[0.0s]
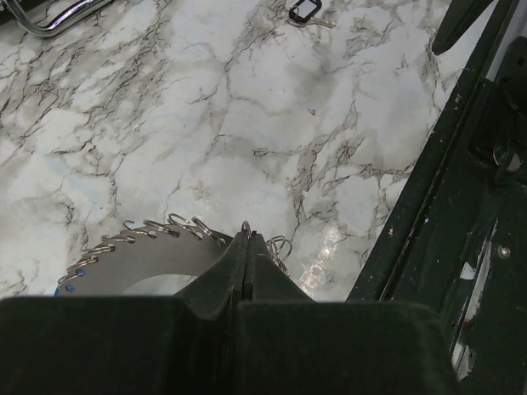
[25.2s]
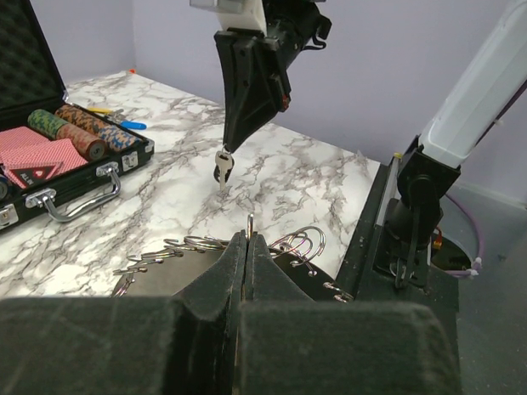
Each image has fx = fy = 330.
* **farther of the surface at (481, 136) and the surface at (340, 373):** The surface at (481, 136)
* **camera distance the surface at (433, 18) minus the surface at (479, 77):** 10.1 inches
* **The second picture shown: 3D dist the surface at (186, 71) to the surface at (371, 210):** 24.0 inches
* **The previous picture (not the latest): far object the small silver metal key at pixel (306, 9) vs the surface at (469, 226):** The small silver metal key at pixel (306, 9)
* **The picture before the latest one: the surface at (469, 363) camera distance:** 10.0 inches
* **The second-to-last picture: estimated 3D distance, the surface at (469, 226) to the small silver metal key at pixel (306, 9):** 10.8 inches
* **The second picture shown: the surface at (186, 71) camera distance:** 34.5 inches
